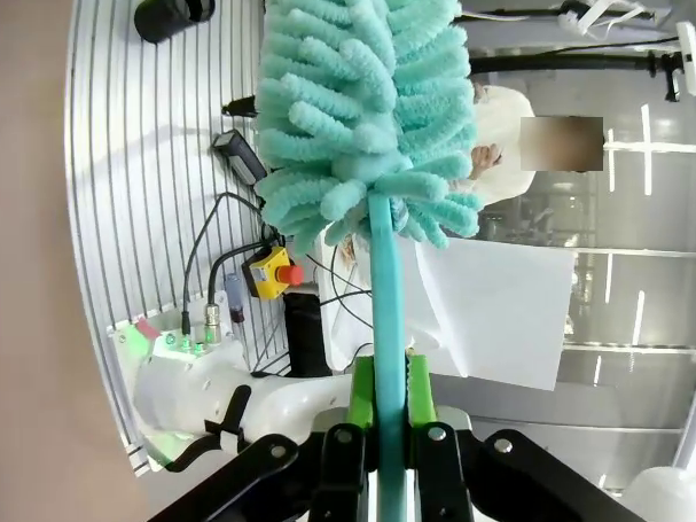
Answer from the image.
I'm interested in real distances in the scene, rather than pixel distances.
Prompt: Say how far the spot at pixel (29, 76) is from the spot at pixel (137, 51).
Response: 0.288 m

Prompt: Determine whether the spot at pixel (29, 76) is located at a distance greater than 0.2 m from the camera.
Response: yes

Prompt: At what distance from the camera does the spot at pixel (239, 320) appear?
Response: 0.723 m

Prompt: Can you tell me which is farther away, the spot at pixel (137, 51) or the spot at pixel (192, 164)?
Response: the spot at pixel (192, 164)

Prompt: In three-dimensional space, how far apart are the spot at pixel (578, 36) and the spot at pixel (596, 519)?
Response: 1.306 m

Prompt: Camera-wise, the spot at pixel (596, 519) or the spot at pixel (599, 205), which is closer?
Response: the spot at pixel (596, 519)

